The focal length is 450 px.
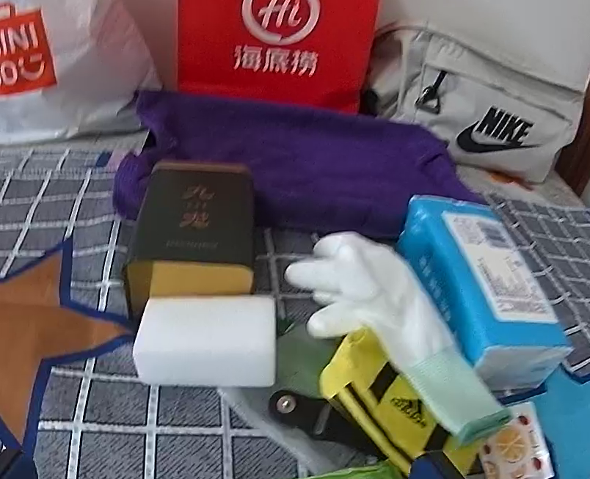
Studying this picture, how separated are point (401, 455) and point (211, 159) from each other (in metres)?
0.349

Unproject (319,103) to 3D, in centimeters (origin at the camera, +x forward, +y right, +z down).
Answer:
(55.3, 3.4, -17.2)

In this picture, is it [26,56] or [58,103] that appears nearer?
[26,56]

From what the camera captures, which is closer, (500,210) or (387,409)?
(387,409)

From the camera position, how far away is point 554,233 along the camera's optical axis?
52.8 centimetres

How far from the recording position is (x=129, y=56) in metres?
0.451

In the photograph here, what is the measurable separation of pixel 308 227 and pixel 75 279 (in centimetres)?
19.9

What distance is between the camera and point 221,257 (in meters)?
0.264

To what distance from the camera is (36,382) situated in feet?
0.763

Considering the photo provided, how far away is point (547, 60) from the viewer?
66.8 cm

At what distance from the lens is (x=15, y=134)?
1.452ft

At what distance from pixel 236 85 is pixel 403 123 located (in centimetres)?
21.5

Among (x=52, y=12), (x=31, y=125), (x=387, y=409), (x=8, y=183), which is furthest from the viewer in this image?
(x=31, y=125)

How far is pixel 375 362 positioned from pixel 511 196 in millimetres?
420

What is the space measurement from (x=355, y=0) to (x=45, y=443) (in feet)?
1.715

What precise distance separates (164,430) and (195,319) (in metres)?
0.067

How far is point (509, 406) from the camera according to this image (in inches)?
11.52

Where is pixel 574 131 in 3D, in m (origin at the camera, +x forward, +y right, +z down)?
(0.606, 0.445, -0.190)

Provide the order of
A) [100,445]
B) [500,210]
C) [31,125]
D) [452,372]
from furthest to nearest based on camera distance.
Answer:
[500,210] > [31,125] > [452,372] > [100,445]

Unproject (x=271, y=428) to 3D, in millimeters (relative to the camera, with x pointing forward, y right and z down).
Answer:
(240, -12, 106)

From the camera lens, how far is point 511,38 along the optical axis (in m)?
0.640

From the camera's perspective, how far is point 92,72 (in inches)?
16.23

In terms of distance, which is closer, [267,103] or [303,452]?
[303,452]
